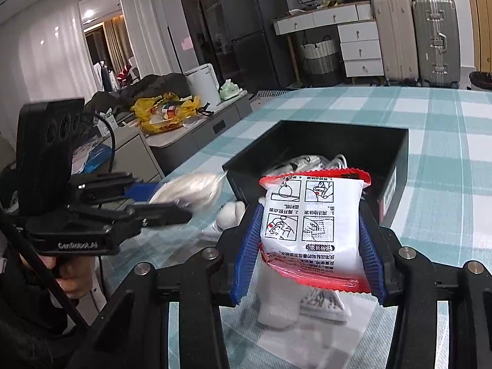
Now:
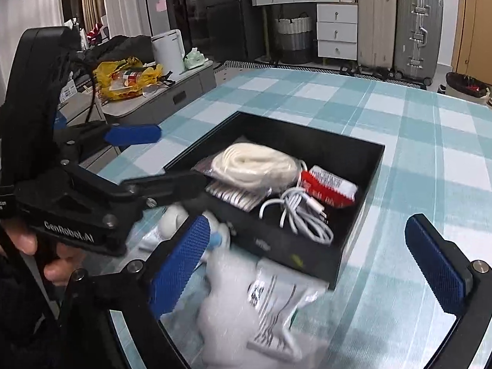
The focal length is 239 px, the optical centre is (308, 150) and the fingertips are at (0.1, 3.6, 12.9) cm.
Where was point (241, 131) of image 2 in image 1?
[286, 142]
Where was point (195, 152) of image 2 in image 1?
[249, 154]
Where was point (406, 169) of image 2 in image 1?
[434, 155]
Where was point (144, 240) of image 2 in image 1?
[205, 233]
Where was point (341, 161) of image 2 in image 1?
[372, 151]
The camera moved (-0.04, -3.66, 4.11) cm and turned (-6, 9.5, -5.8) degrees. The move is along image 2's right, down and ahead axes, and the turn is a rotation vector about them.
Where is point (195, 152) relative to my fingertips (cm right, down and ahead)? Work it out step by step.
In image 1: (249, 154)
Lens distortion: small
Corrected for the turn = (249, 154) rotated by (6, -9.5, 5.8) degrees = (206, 120)
Parallax in y = 120 − 152 = -32 px
Pixels from centre = 120 − 150 = -30 px
Depth = (focal length × move down − pixels from centre × move ahead) / parallax = (239 × (-3.66) − (-30) × 4.11) / (-32) = (-874.74 − (-123.3)) / (-32) = -751.44 / (-32) = 23.5 cm
Right of the camera ≈ -12.0 cm
Down from the camera ≈ 0.2 cm
From the fingertips = (right, down, depth) − fingertips = (-12.0, 0.2, 23.5) − (0.1, 3.6, 12.9) = (-12.1, -3.4, 10.6) cm
Would closing now pinch that exact spot? no
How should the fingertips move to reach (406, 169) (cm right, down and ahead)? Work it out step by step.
In image 1: (434, 155)
Lens distortion: noticeable, but triangulation still works here
Corrected for the turn = (434, 155) rotated by (6, -9.5, 5.8) degrees = (387, 140)
Parallax in y = 140 − 169 = -29 px
Pixels from centre = 140 − 150 = -10 px
Depth = (focal length × move down − pixels from centre × move ahead) / parallax = (239 × (-3.66) − (-10) × 4.11) / (-29) = (-874.74 − (-41.1)) / (-29) = -833.64 / (-29) = 28.7 cm
Right of the camera ≈ 12.5 cm
Down from the camera ≈ 2.5 cm
From the fingertips = (right, down, depth) − fingertips = (12.5, 2.5, 28.7) − (0.1, 3.6, 12.9) = (12.4, -1.1, 15.8) cm
Would closing now pinch that exact spot? no
